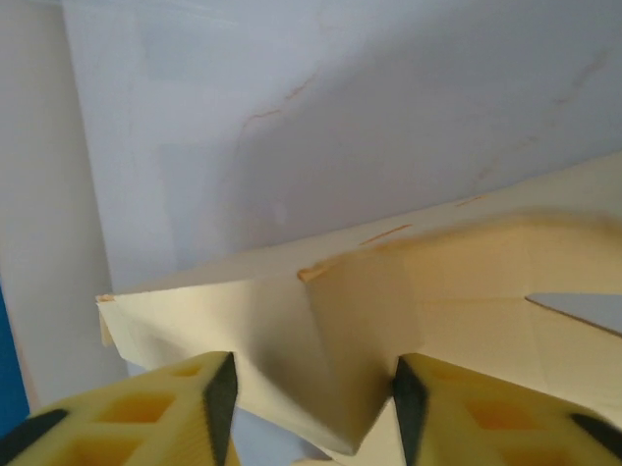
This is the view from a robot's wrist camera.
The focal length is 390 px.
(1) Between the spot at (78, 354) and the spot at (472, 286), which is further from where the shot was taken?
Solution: spot at (78, 354)
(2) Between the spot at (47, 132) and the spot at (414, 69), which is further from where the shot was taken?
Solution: spot at (47, 132)
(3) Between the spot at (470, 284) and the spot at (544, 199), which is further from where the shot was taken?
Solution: spot at (470, 284)
